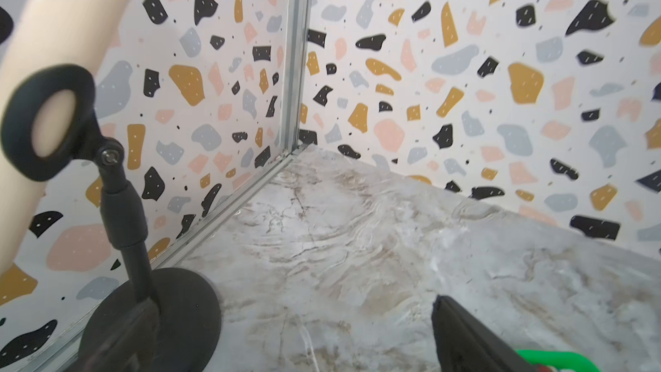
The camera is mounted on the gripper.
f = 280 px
1. How far apart are the jaw tips and the cream microphone at 40,63 in m?
Something like 0.151 m.
2. Distance of the tray at 565,360 from the gripper fingertips in m?
The tray at 565,360 is 0.283 m away.
